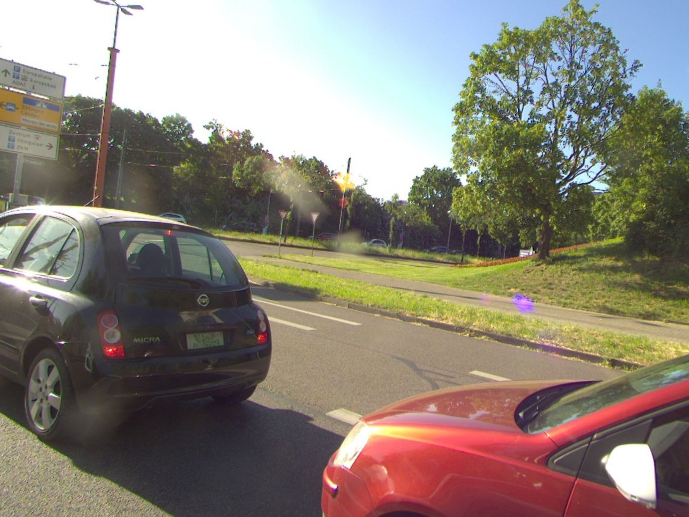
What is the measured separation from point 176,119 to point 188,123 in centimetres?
169

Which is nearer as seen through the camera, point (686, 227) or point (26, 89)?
point (686, 227)

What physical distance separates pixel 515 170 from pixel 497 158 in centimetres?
236

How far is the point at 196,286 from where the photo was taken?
4.01 m

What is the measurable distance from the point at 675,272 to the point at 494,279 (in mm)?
7657

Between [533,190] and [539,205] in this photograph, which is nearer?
[533,190]

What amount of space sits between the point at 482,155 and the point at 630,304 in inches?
367

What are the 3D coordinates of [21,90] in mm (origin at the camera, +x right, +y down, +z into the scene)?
(-12071, -6114, 21570)

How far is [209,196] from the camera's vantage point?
241 ft

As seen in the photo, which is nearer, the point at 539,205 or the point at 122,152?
the point at 539,205

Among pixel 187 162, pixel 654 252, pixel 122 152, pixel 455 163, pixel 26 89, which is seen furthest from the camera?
pixel 187 162

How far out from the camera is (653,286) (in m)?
17.3

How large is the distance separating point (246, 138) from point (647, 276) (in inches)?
2722

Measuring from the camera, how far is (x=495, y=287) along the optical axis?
21.3 metres

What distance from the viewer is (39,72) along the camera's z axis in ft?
71.7

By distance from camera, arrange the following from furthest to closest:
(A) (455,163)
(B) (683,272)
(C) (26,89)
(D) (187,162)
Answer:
(D) (187,162) > (A) (455,163) > (C) (26,89) > (B) (683,272)

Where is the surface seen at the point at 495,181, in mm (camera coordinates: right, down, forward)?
(6042, -2964, 20463)

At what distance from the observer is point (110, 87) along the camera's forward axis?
3120 centimetres

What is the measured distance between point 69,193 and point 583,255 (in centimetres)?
6736

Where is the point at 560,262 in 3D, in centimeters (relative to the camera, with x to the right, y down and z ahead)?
(973, 18, 2262)

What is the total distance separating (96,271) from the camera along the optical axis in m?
3.76

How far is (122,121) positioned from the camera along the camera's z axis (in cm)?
7021

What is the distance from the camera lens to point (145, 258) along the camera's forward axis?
4.86 meters
